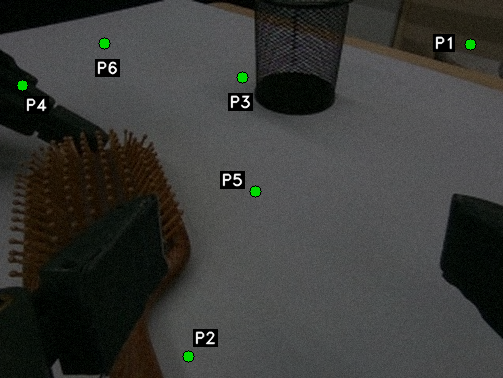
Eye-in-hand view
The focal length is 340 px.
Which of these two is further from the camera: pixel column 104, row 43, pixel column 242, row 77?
pixel column 104, row 43
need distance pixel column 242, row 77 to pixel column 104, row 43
approx. 21.7 cm
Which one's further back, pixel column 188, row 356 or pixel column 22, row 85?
pixel column 22, row 85
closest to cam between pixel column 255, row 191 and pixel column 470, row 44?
pixel column 255, row 191
